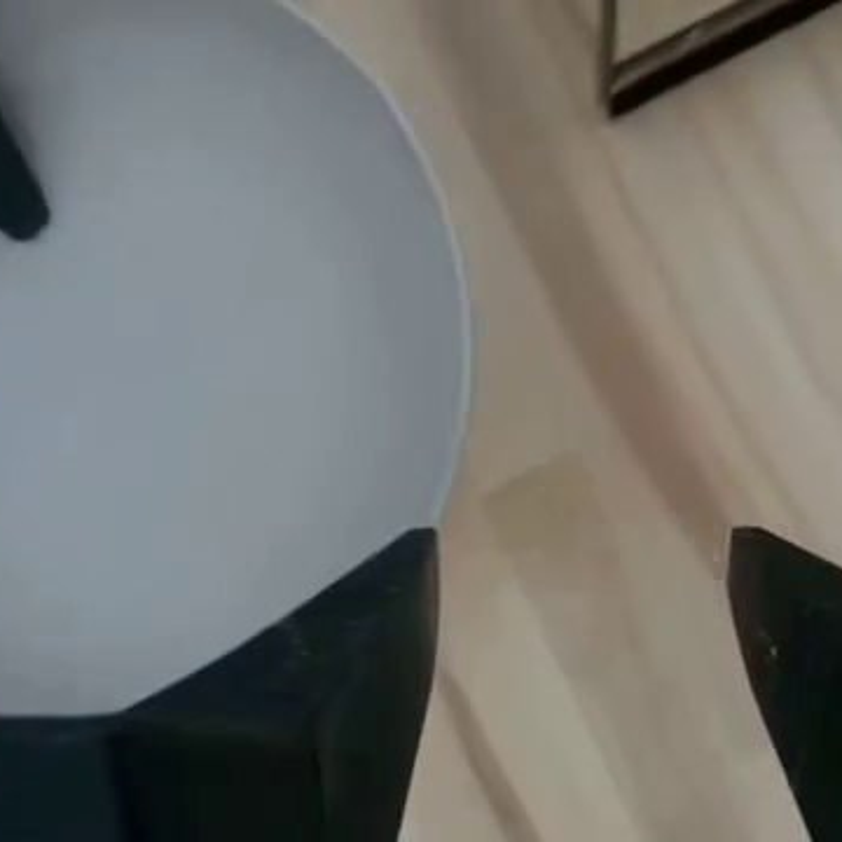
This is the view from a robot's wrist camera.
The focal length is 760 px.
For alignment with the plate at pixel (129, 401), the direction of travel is left.
